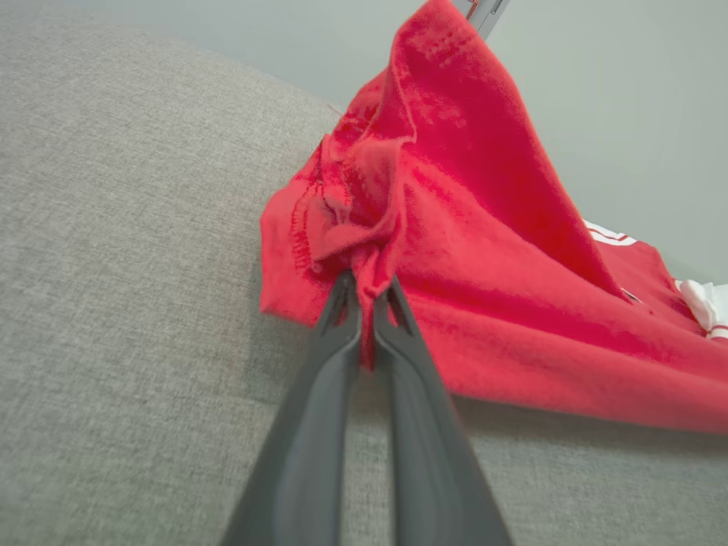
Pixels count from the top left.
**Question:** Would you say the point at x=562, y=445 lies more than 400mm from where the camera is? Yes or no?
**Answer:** No

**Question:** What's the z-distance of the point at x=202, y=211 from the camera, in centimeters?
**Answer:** 17.0cm

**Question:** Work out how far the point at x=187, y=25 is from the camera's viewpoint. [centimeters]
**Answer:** 54.3cm

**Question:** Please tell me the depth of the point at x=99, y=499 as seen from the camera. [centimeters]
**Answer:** 9.5cm

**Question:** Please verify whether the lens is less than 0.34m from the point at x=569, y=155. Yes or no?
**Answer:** No

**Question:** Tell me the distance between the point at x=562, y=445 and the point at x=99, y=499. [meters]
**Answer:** 0.177m

